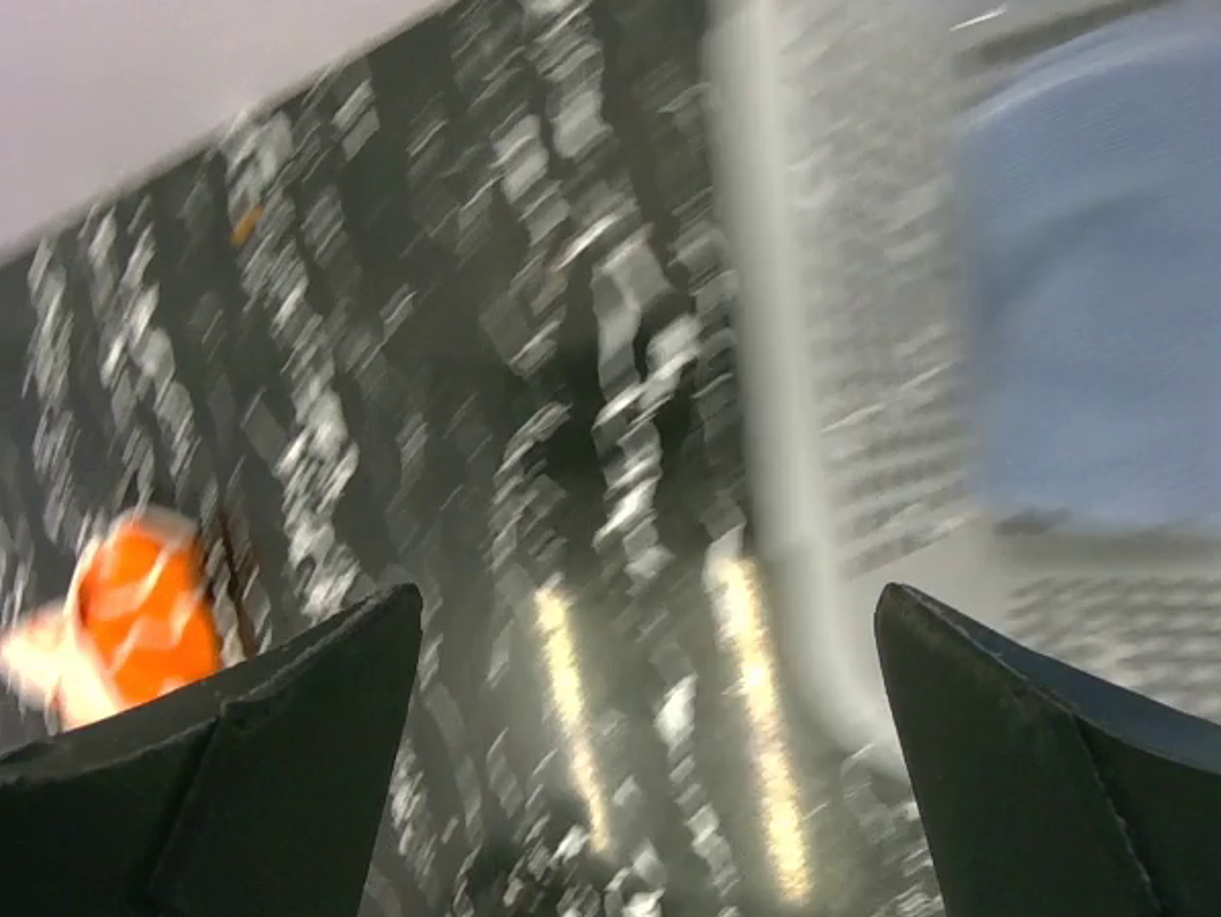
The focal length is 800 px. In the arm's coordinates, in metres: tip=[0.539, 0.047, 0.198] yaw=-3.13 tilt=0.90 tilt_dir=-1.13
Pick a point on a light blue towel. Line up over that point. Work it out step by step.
Light blue towel: at (1111, 192)
Spot straight below the gripper: (872, 513)
Offset right in the image ≈ 0.079 m
Offset up in the image ≈ 0.106 m
Image right, in the arm's axes = (cos(yaw), sin(yaw)) = (cos(-3.13), sin(-3.13)) = (-1.000, -0.012)
Image up, in the arm's axes = (-sin(yaw), cos(yaw)) = (0.012, -1.000)
Move = offset right × image right + offset up × image up = 0.079 × (-1.000, -0.012) + 0.106 × (0.012, -1.000) = (-0.078, -0.107) m
Target = tip + move = (0.539, 0.047) + (-0.078, -0.107) = (0.461, -0.060) m
Distance to move = √((-0.078)² + (-0.107)²) = 0.132 m
Already lined up (within 0.02 m)? 0.132 ≥ 0.02, so no
